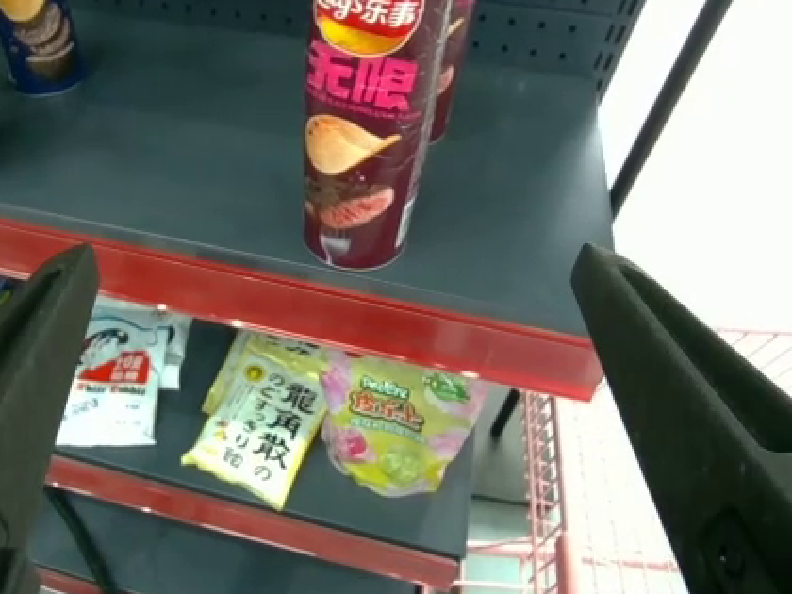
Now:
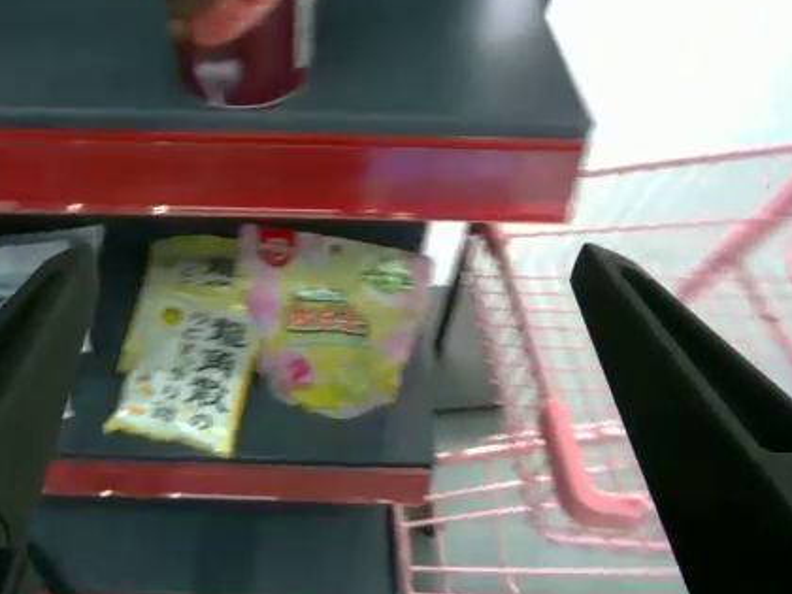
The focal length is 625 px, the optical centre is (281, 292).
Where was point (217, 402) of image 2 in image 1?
[280, 458]
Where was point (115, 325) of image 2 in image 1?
[205, 369]
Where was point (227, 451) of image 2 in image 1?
[281, 503]
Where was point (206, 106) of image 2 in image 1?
[319, 262]
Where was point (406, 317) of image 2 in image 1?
[457, 424]
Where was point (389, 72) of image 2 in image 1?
[465, 256]
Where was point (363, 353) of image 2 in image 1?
[414, 445]
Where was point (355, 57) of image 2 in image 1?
[441, 237]
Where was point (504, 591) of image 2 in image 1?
out of view
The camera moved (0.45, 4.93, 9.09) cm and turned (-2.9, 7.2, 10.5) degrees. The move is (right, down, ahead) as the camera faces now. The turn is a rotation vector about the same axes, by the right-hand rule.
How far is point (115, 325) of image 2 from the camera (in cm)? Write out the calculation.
In image 1: (205, 369)
Lens distortion: small
Without the rotation = (205, 369) rotated by (2.9, -7.2, -10.5) degrees = (138, 359)
Shift in y = 359 - 325 = 34 px
Pixels from centre = 359 - 292 = 67 px
Depth = (focal length * move down - pixels from centre * move ahead) / shift = (625 * 4.93 - 67 * 9.09) / 34 = (3081.25 - 609.03) / 34 = 2472.22 / 34 = 72.7 cm
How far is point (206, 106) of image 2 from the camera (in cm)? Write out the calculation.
In image 1: (319, 262)
Lens distortion: small
Without the rotation = (319, 262) rotated by (2.9, -7.2, -10.5) degrees = (232, 231)
Shift in y = 231 - 106 = 125 px
Pixels from centre = 231 - 292 = -61 px
Depth = (focal length * move down - pixels from centre * move ahead) / shift = (625 * 4.93 - (-61) * 9.09) / 125 = (3081.25 - (-554.49)) / 125 = 3635.74 / 125 = 29.1 cm
